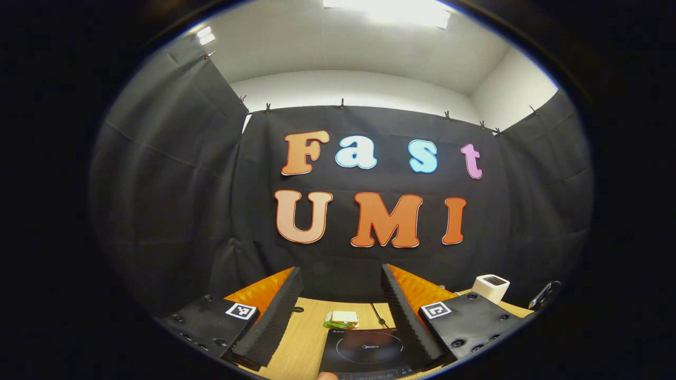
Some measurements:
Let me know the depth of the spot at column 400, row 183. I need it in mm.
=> 843 mm.
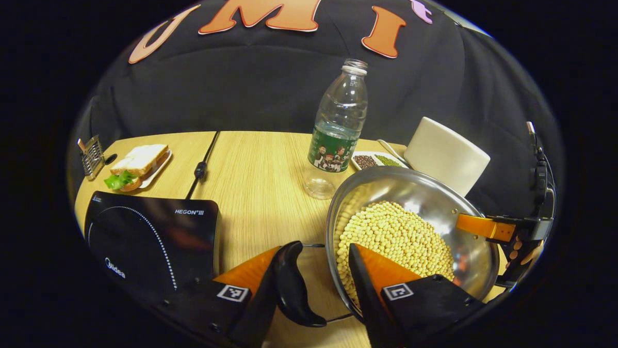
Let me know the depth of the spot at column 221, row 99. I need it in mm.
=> 398 mm.
